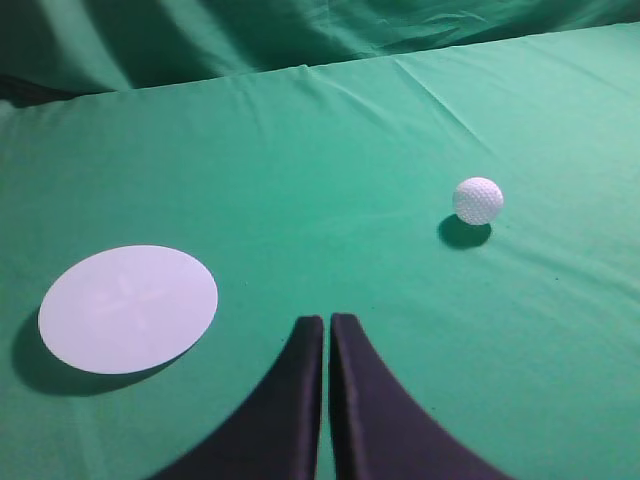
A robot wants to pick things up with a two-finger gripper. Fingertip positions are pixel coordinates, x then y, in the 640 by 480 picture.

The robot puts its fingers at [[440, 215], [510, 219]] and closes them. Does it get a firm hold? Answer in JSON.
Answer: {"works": true}

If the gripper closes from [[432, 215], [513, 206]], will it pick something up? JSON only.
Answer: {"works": true}

